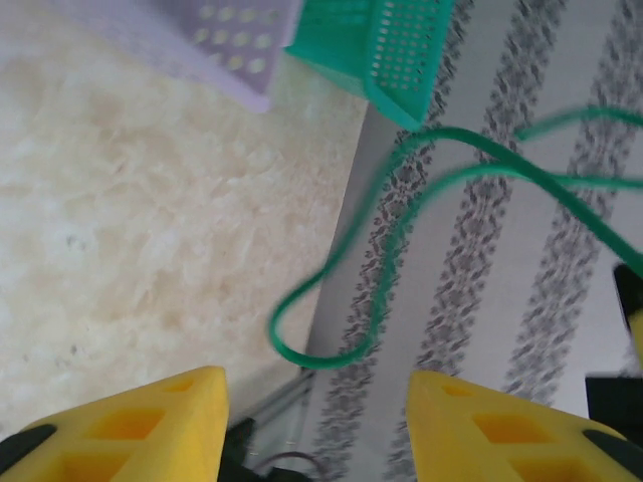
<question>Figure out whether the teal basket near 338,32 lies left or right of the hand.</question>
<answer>right</answer>
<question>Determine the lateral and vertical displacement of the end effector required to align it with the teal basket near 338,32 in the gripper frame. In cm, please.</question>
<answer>1.5 cm to the right, 8.6 cm up</answer>
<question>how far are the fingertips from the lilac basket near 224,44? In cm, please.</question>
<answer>about 22.2 cm</answer>
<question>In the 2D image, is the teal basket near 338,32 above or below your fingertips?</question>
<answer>above</answer>
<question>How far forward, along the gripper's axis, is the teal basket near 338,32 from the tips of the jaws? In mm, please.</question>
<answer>about 282 mm</answer>
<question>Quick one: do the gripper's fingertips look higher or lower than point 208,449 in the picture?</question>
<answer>higher</answer>
